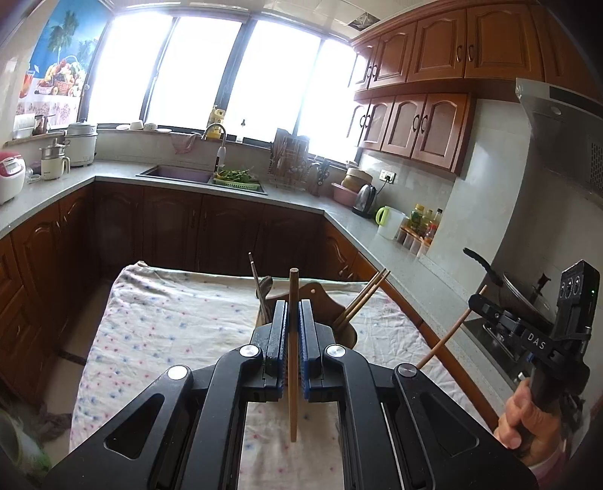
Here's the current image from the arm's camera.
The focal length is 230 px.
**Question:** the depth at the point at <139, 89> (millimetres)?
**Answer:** ~1303 mm

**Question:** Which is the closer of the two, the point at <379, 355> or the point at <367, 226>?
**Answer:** The point at <379, 355>

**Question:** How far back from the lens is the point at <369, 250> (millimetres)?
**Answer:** ~940 mm

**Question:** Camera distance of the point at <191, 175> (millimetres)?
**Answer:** ~1454 mm

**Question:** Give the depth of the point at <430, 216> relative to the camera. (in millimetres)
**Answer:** ~1184 mm

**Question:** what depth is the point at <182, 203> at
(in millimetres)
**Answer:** ~1167 mm

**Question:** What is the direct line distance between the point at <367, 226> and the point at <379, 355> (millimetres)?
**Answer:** ~979 mm

